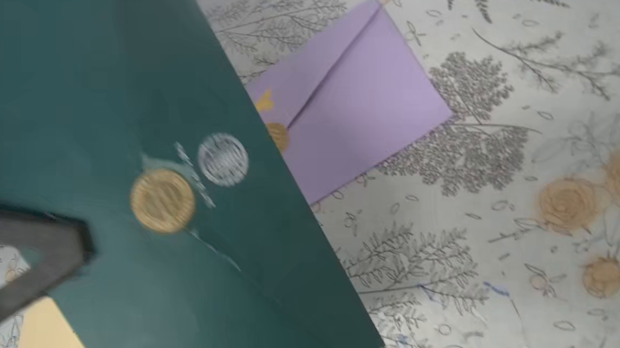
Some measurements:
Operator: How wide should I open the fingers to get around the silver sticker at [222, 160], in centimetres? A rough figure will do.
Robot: 2 cm.
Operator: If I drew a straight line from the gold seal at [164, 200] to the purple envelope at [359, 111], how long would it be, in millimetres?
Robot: 151 mm.
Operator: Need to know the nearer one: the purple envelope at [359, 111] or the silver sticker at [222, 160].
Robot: The silver sticker.
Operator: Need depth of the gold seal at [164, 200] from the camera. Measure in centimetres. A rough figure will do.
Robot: 15 cm.
